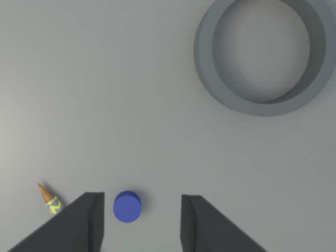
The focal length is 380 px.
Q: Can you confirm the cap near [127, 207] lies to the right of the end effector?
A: No
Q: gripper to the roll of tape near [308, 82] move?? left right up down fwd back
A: Right 11.2 cm, up 4.2 cm, forward 14.1 cm
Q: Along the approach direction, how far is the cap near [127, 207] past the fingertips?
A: About 14.0 cm
